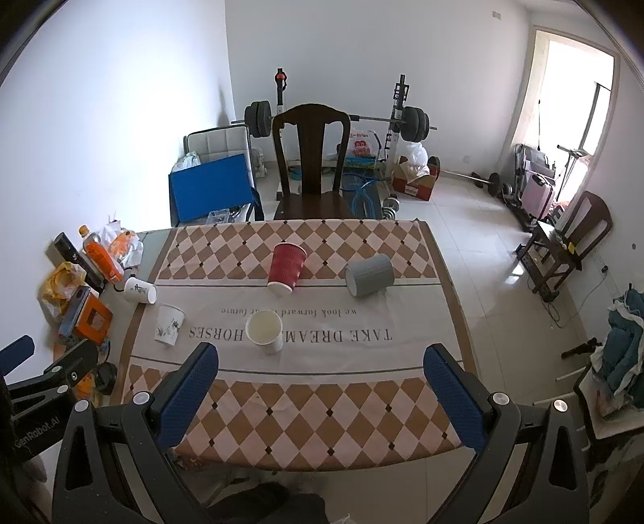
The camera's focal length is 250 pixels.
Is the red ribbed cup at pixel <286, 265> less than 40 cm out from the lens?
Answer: No
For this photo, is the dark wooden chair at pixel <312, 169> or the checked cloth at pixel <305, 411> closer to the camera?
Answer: The checked cloth
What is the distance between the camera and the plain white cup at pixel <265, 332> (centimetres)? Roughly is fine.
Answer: 50 cm
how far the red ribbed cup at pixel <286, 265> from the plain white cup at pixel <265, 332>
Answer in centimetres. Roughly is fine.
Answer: 18 cm
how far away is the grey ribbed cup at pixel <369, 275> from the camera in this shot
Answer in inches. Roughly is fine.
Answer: 23 in
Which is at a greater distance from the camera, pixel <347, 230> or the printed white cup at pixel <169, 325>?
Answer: Pixel <347, 230>
